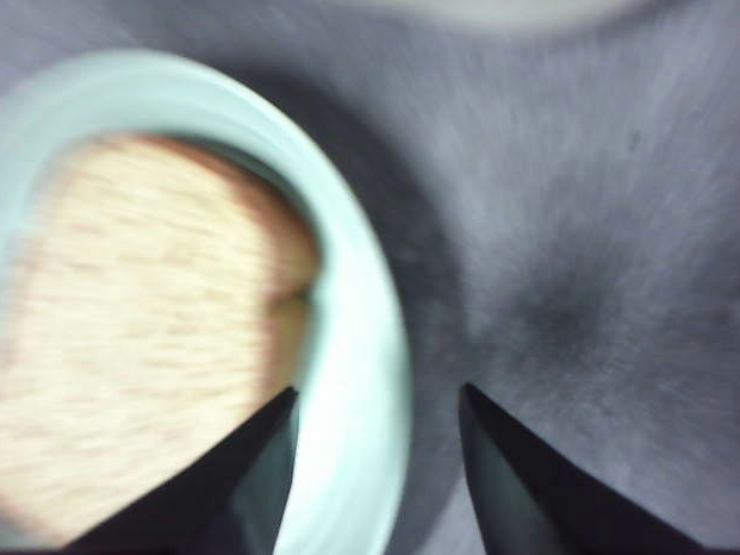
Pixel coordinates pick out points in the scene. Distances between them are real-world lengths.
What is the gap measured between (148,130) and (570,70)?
13.5 centimetres

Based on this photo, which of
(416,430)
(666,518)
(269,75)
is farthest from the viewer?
(269,75)

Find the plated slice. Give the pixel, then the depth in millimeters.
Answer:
(140, 335), 172 millimeters

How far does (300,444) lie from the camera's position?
0.552ft

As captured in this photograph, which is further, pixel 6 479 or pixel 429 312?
pixel 6 479

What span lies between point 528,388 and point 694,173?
0.224 ft

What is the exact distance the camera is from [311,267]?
160 mm

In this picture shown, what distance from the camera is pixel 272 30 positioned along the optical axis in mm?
182

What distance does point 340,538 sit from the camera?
0.531 feet

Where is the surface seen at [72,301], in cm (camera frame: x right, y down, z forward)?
(-10.0, 0.8, 18.4)

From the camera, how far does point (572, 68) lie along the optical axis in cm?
14.3

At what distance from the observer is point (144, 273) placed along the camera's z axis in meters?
0.17

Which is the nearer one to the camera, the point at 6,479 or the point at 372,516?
the point at 372,516

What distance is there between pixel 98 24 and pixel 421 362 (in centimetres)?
18.5

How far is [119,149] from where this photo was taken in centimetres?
17.4

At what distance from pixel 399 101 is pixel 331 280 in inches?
2.28

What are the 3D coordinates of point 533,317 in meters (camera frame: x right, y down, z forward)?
(0.044, 0.011, 0.144)

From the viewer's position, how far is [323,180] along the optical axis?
146 millimetres
